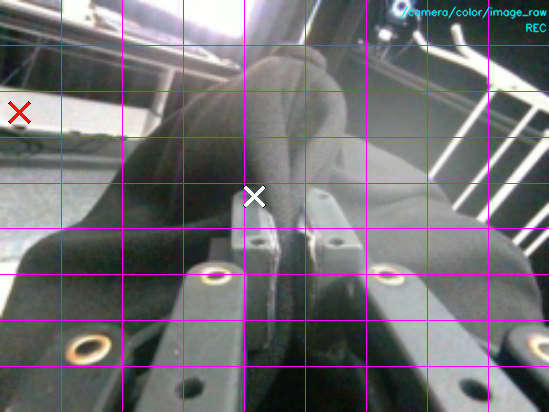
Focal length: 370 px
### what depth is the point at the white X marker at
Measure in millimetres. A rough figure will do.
109 millimeters

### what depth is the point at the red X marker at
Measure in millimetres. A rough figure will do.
1417 millimeters

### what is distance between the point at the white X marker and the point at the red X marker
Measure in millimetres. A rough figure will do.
1702 millimeters

